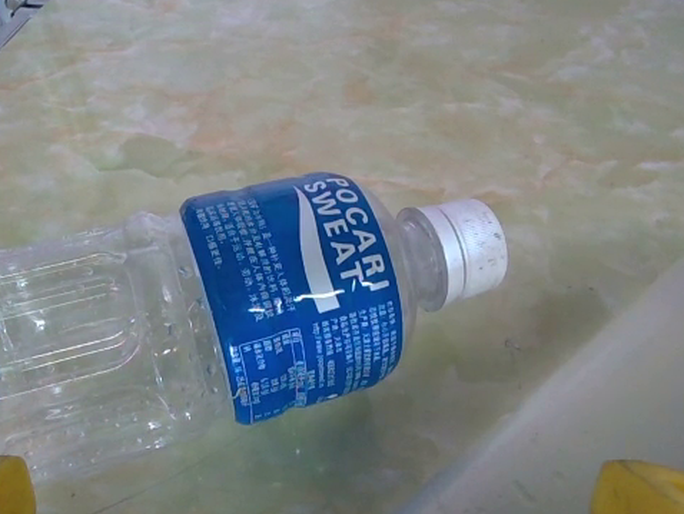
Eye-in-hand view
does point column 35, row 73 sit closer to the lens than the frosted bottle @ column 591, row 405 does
no

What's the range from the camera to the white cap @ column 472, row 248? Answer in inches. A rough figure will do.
6 inches from the camera.

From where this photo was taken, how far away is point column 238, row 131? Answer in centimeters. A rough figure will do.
Maybe 27 centimeters.

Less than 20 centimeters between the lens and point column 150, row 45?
no

